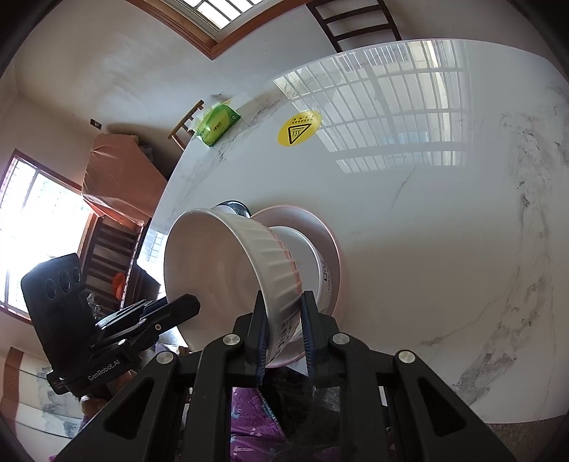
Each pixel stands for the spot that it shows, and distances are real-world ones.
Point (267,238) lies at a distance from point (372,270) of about 148 mm.
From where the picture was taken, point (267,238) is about 116 mm away.
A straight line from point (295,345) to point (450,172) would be 249 mm long.
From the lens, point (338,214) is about 266 mm away.
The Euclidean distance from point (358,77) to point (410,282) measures 406 mm.
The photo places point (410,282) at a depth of 189 mm.
